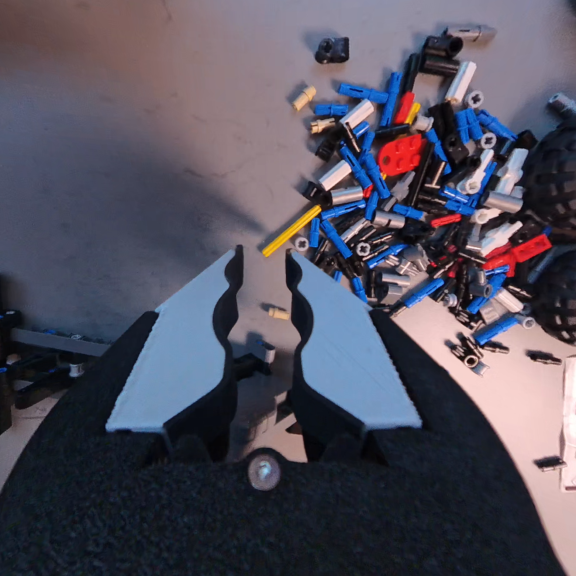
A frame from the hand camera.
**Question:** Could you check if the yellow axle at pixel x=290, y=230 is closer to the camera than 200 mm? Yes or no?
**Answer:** yes

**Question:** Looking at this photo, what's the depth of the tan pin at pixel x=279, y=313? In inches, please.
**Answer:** 6.8 in

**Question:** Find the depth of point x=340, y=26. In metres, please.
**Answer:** 0.141 m

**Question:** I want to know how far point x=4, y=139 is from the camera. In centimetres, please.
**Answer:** 14.1 cm

